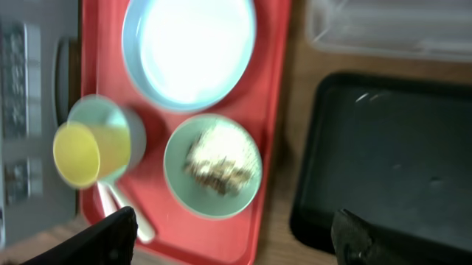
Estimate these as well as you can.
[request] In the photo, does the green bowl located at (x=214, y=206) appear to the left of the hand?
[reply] yes
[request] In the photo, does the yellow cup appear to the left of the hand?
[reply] yes
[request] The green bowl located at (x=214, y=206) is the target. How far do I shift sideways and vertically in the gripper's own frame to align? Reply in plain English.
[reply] Move 2.6 cm left and 14.0 cm down.
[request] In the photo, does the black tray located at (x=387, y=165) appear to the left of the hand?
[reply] no
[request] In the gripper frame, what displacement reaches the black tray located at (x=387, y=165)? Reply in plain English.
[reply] The gripper should go 16.3 cm right, 6.7 cm down and 14.4 cm forward.
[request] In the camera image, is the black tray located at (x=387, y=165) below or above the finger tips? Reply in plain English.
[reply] In the camera image, the black tray located at (x=387, y=165) is above the finger tips.
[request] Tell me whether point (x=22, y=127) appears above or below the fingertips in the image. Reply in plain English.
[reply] Point (x=22, y=127) appears above the fingertips in the image.
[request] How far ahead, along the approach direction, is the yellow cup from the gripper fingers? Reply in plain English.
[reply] Still 19.2 cm.
